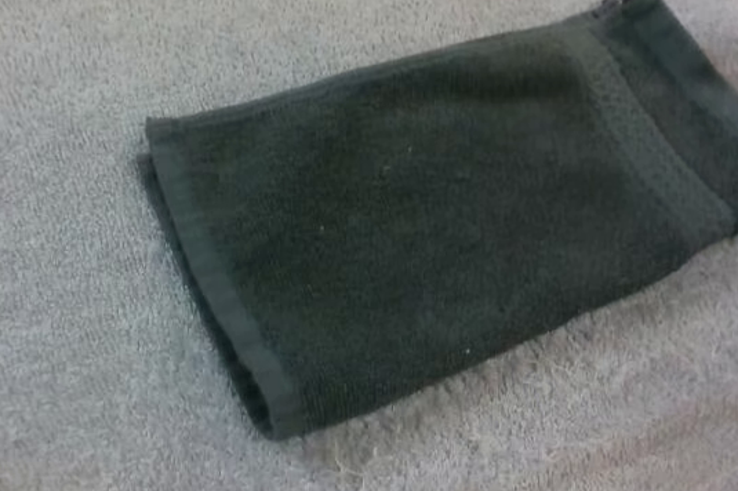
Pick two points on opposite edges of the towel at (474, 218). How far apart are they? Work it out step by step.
Real size ≈ 13.0 cm
Opposite edges: (422, 54), (515, 345)
Size in the image = √((515 - 422)² + (345 - 54)²) = 305 px
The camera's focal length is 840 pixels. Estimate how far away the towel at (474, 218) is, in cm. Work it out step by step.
Depth = focal length × real size / size in the image = 840 × 13.0 / 305 = 35.8 cm
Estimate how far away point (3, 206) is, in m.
0.290
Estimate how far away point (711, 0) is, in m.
0.418
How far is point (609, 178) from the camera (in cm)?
36.2
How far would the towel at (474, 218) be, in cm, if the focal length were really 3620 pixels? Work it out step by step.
Depth = focal length × real size / size in the image = 3620 × 13.0 / 305 = 154.3 cm
